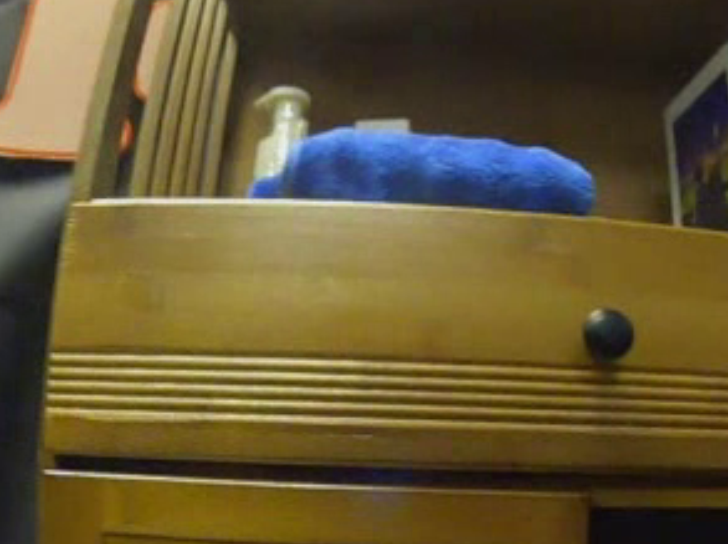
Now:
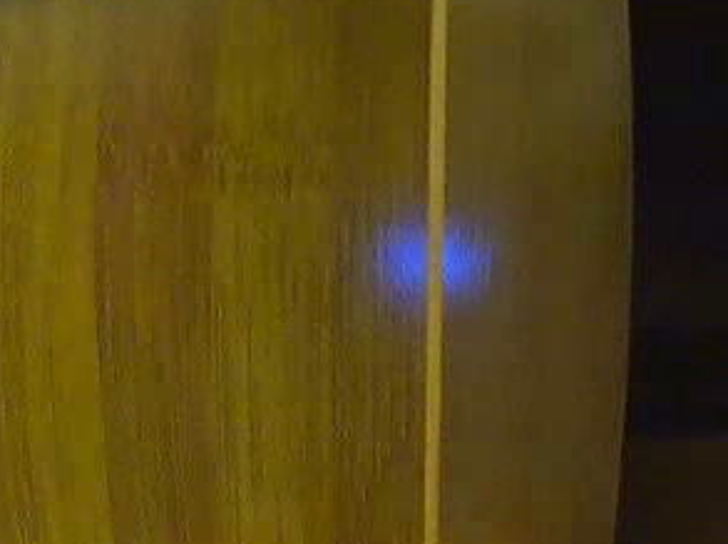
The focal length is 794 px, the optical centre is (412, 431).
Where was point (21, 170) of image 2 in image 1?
out of view
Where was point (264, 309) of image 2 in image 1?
out of view
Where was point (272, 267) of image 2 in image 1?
out of view
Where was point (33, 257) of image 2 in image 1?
out of view
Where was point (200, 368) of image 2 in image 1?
out of view
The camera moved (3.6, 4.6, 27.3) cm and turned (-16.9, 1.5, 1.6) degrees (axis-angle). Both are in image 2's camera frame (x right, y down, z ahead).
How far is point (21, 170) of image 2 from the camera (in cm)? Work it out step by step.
In image 1: out of view, so can't triangulate
Estimated depth ~ 10.7 cm
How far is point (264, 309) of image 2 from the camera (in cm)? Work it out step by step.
In image 1: out of view, so can't triangulate
Estimated depth ~ 11.9 cm
